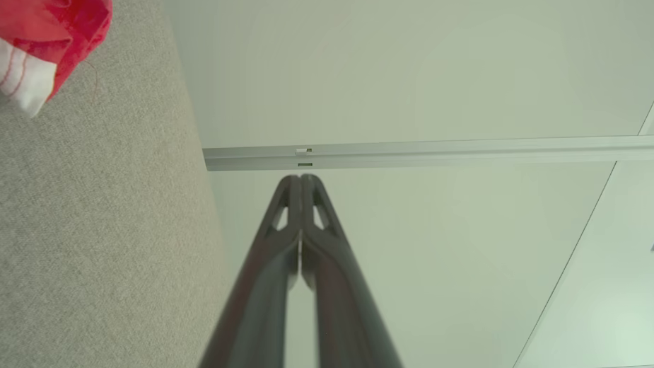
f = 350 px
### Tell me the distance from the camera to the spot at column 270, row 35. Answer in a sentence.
It's 64.2 centimetres away.

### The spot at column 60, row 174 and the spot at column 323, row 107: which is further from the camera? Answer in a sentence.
I'd go with the spot at column 323, row 107.

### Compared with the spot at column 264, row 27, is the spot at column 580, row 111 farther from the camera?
yep

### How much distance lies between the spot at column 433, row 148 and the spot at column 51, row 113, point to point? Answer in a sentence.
It comes to 73.9 centimetres.

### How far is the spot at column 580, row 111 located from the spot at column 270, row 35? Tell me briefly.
Roughly 65.4 centimetres.

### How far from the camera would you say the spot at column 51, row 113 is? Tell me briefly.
About 16.8 centimetres.

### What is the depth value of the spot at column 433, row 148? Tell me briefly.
Maybe 79.6 centimetres.

